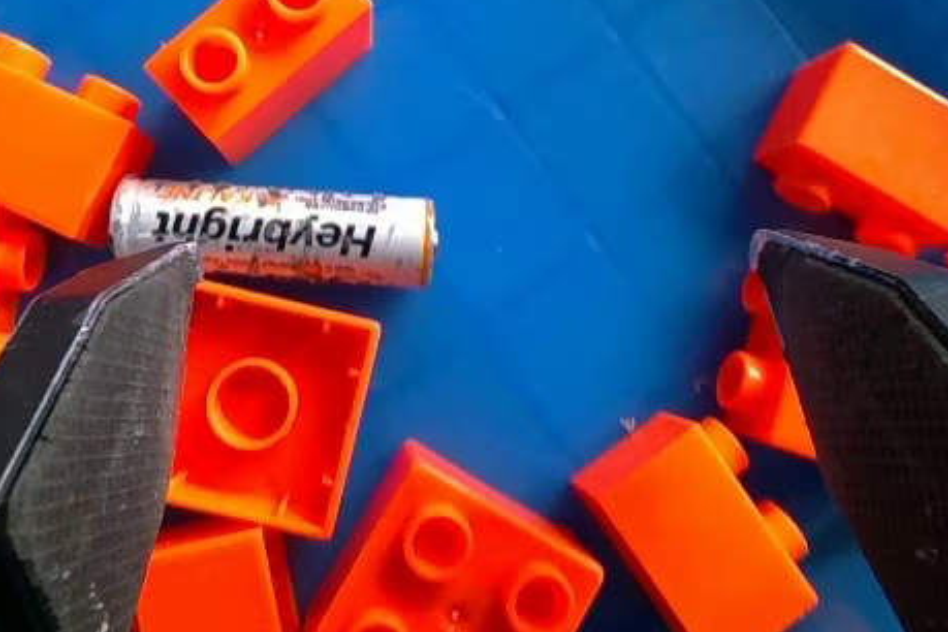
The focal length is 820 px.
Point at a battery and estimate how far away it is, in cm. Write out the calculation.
Pixel: (269, 234)
Edge pixels: (109, 221), (437, 244)
Span in the image = sqrt((437 - 109)^2 + (244 - 221)^2) = 329 px
True span ≈ 4.6 cm
Depth = focal length * true span / span in the image = 820 * 4.6 / 329 = 11.5 cm
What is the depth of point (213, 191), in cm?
11.7
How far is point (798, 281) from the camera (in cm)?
9.3
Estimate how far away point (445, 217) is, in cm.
12.8
